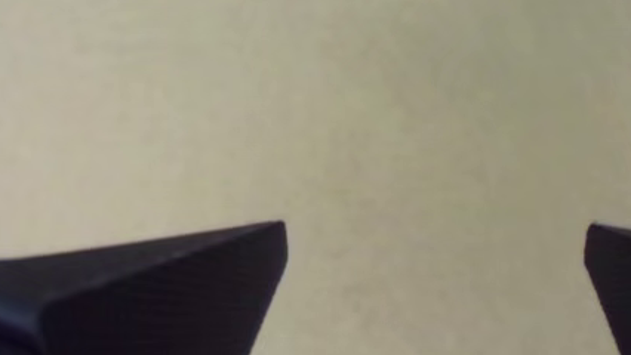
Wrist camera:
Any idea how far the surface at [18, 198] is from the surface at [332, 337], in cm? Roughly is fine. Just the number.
21
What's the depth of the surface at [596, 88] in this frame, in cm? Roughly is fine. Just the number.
32
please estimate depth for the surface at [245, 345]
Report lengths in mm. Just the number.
97
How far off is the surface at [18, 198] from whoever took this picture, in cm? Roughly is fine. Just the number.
29
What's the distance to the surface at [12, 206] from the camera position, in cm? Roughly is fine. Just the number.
29
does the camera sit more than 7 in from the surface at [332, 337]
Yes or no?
yes
